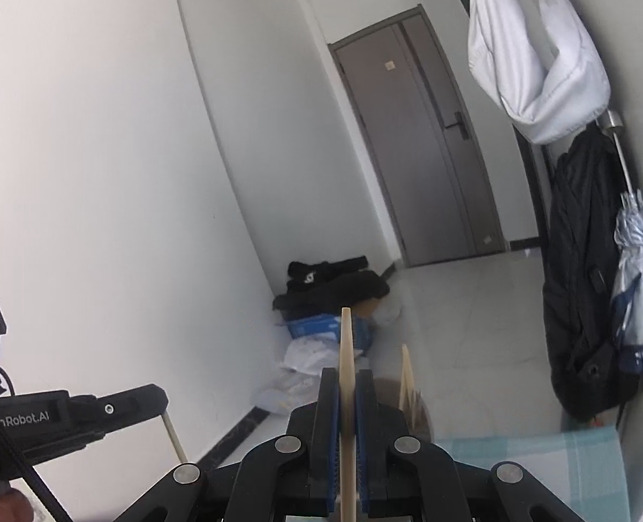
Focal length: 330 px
**Question:** Say which is nearer to the lens: the spot at (x=612, y=197) or the spot located at (x=419, y=414). Format: JSON
**Answer:** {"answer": "spot located at (x=419, y=414)"}

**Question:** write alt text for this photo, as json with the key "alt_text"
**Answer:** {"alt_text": "a tilted view past a black robot gripper into a white-walled room with a closed grey door, a pile of things on the floor and items hanging on the right"}

**Question:** How far does the spot at (x=114, y=438) sit from the spot located at (x=419, y=414), in cm? Format: JSON
**Answer:** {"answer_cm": 100.2}

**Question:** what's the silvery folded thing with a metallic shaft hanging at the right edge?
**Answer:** an umbrella

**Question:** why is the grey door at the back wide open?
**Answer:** it isn't open, the grey door is shut.

